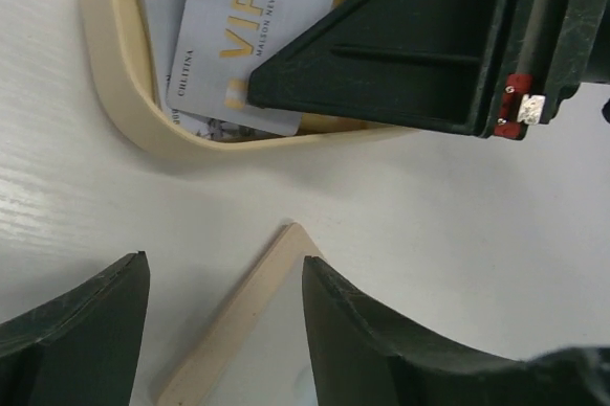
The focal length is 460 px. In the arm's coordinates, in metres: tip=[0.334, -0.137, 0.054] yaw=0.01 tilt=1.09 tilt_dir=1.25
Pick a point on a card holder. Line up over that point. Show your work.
Card holder: pixel (231, 339)
Spot straight below the gripper: (166, 263)
Gap right in the picture ≈ 0.034 m
Gap up in the picture ≈ -0.035 m
Picture right, in the arm's axes = (cos(yaw), sin(yaw)) = (cos(0.01), sin(0.01)) = (1.000, 0.010)
Picture up, in the arm's axes = (-sin(yaw), cos(yaw)) = (-0.010, 1.000)
Move = gap right × picture right + gap up × picture up = 0.034 × (1.000, 0.010) + (-0.035) × (-0.010, 1.000) = (0.034, -0.035) m
Goal = tip + move = (0.334, -0.137) + (0.034, -0.035) = (0.368, -0.172) m
Length of the move = √(0.034² + (-0.035)²) = 0.049 m
Already lined up (within 0.02 m)? 0.049 ≥ 0.02, so no
